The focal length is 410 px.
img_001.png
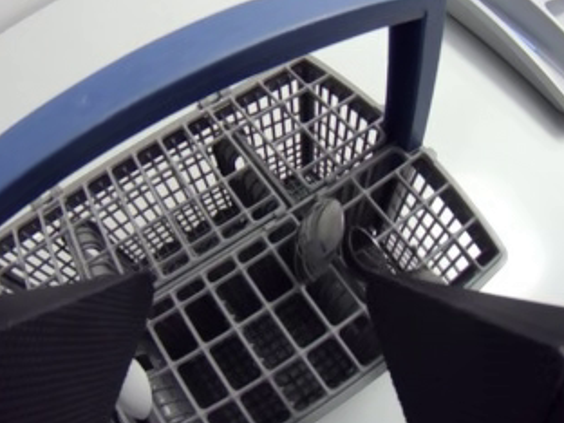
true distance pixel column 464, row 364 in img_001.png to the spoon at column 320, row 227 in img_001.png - 93 mm
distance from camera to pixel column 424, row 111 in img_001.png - 154 mm
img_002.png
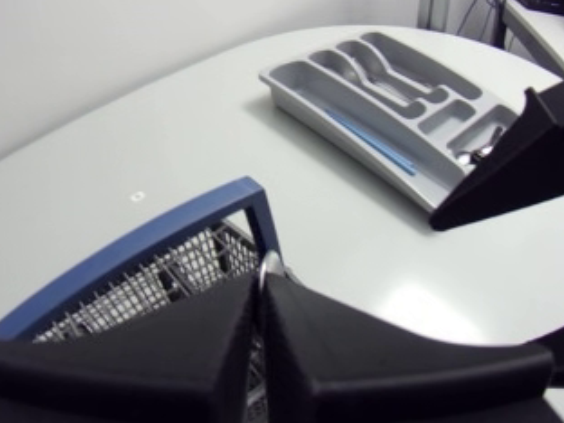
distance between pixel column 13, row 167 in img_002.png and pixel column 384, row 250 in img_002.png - 523 mm
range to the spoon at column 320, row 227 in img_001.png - 156 mm
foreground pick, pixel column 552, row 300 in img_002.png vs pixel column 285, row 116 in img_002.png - pixel column 552, row 300 in img_002.png
